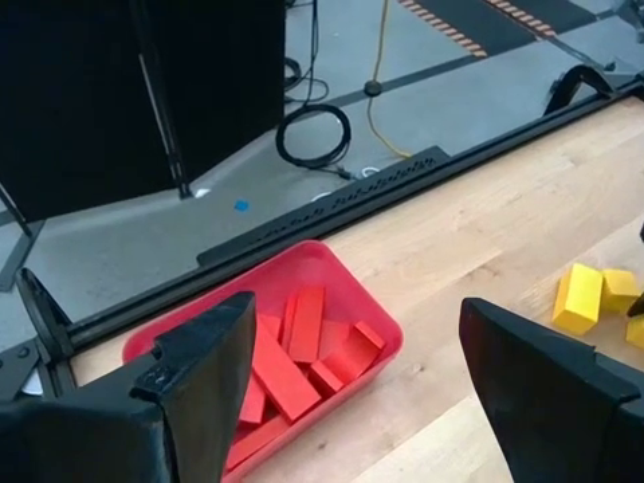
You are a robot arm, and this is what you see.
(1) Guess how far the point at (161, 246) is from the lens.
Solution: 1473 millimetres
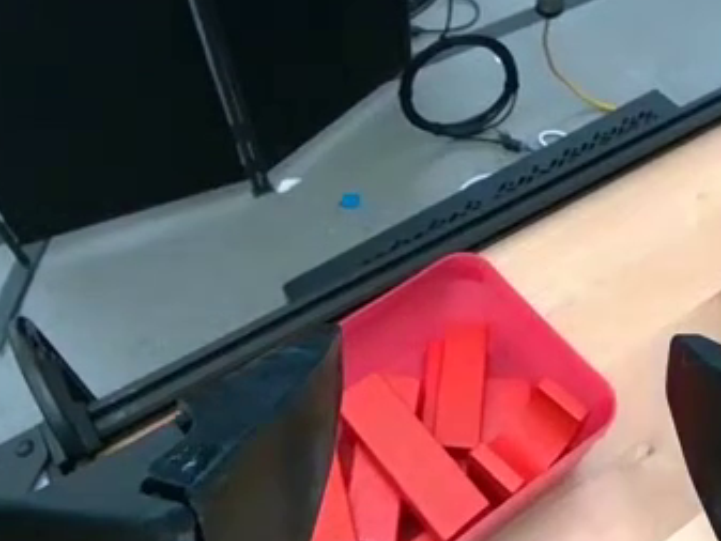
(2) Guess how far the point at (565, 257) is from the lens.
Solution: 454 millimetres
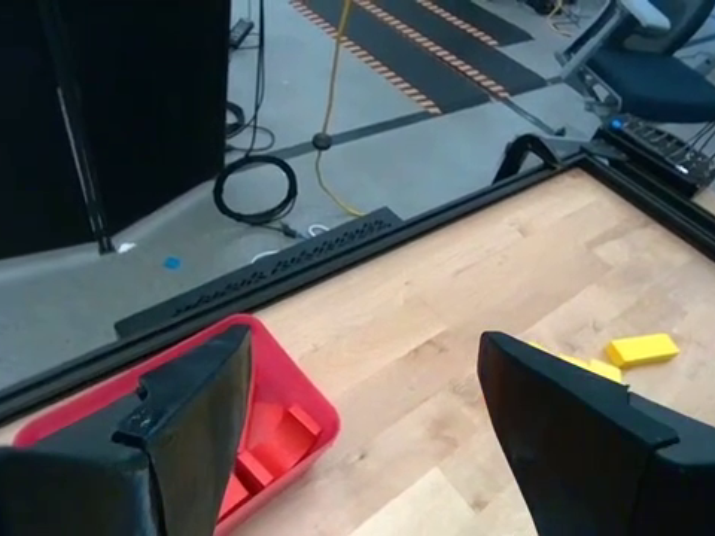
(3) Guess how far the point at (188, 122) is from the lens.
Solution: 1505 millimetres
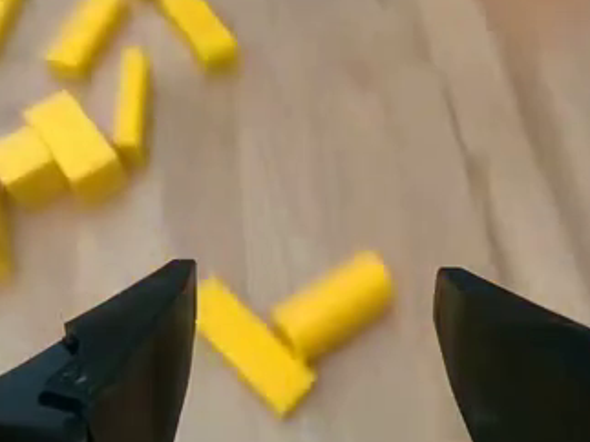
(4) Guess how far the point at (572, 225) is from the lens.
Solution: 361 millimetres
